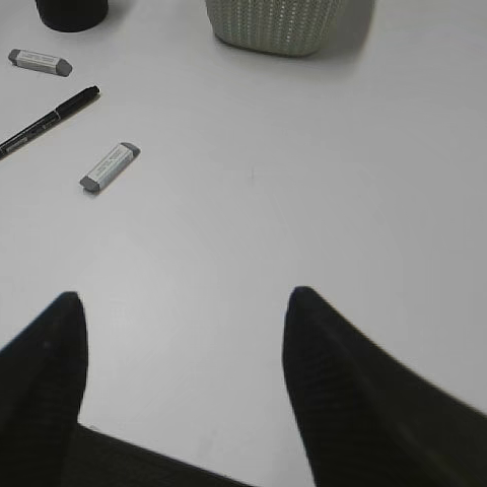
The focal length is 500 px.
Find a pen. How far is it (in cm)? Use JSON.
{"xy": [79, 100], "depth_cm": 47.9}
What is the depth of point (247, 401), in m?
0.334
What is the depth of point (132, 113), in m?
0.478
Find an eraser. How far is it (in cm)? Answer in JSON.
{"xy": [36, 61], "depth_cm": 50.5}
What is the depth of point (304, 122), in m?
0.466
